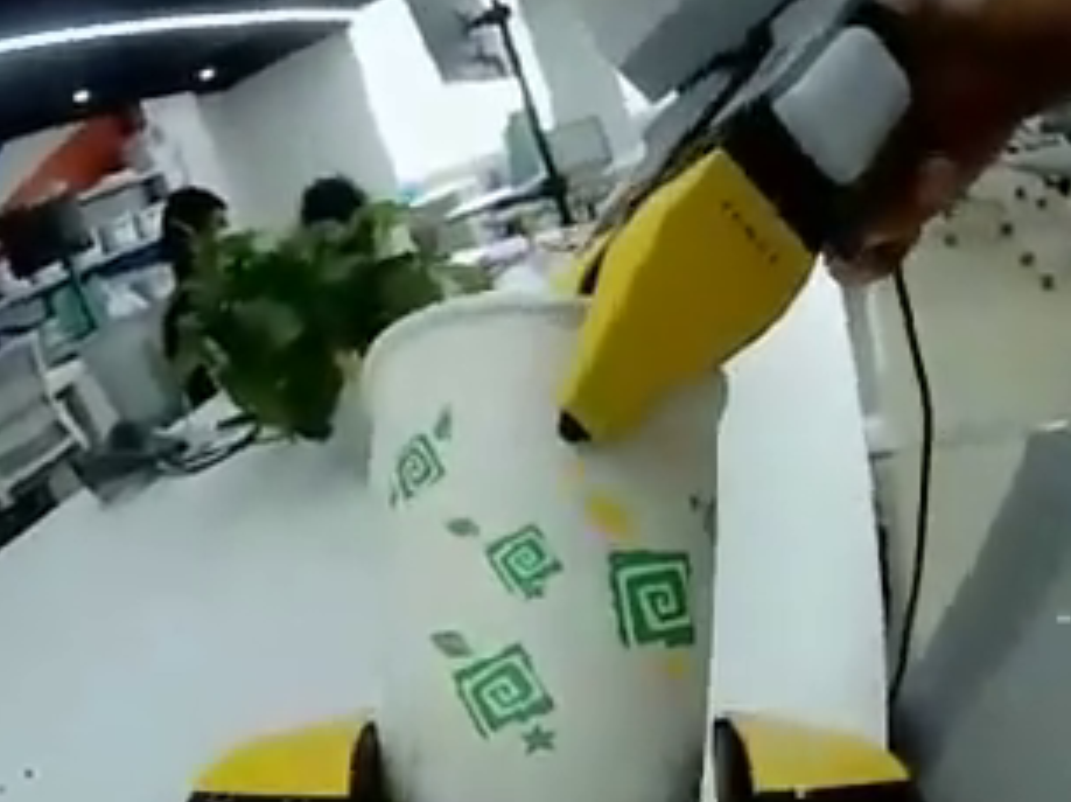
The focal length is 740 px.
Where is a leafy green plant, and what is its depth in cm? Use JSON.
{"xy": [295, 302], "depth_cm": 77.7}
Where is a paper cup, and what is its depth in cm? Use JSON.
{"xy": [547, 572], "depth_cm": 9.5}
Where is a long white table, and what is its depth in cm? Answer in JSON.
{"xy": [33, 730], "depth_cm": 48.6}
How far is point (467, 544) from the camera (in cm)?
10.3
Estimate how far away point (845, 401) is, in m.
0.656
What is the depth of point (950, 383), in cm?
220.0
